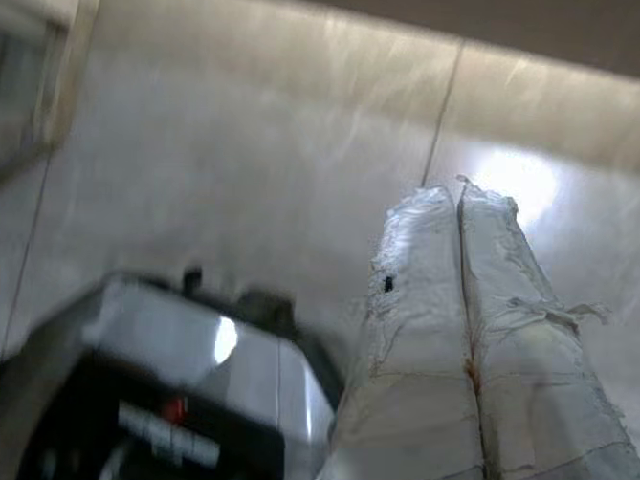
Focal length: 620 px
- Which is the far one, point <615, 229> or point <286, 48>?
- Point <286, 48>.
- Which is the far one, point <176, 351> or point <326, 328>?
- Point <326, 328>.
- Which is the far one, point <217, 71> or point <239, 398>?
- Point <217, 71>.
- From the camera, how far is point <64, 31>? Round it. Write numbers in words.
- Ninety-eight centimetres.
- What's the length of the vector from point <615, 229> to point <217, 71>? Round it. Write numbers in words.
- Sixty-two centimetres.
